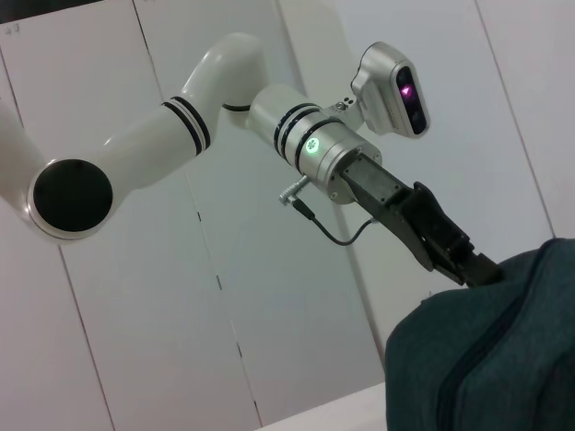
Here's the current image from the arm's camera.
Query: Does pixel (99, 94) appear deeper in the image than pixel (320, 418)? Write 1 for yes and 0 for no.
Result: 1
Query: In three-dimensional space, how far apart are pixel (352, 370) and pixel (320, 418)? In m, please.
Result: My estimate is 1.0 m.
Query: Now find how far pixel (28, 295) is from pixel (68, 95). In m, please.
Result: About 0.5 m.
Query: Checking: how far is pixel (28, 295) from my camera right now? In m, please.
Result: That's 1.5 m.
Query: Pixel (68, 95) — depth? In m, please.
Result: Estimated at 1.5 m.
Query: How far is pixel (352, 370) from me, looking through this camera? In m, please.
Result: Somewhere near 1.7 m.
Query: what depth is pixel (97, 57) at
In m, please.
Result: Pixel (97, 57) sits about 1.5 m away.
